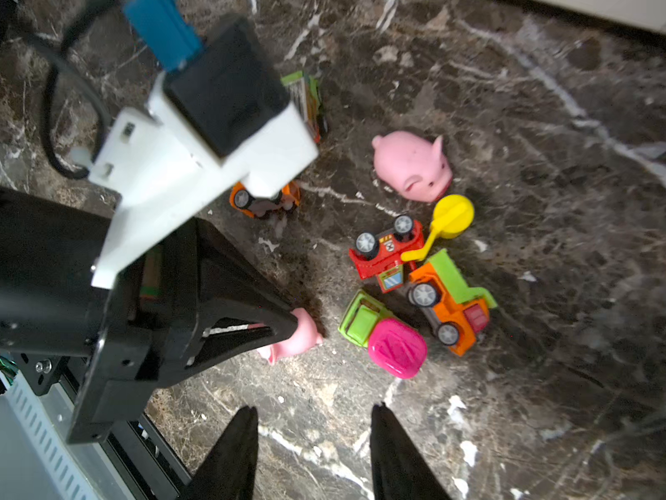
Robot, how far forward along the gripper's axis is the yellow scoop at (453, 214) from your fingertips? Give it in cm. Something like 8.3 centimeters.
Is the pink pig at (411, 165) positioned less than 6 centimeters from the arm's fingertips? no
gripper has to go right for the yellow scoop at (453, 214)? yes
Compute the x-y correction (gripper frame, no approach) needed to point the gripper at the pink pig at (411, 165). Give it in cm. The sideways and vertical offset from the gripper's axis to the pink pig at (411, 165) is 5.7 centimeters to the right and 6.0 centimeters up.
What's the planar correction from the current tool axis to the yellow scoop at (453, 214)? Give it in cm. It's 7.7 centimeters to the right and 3.9 centimeters up in the gripper's frame.
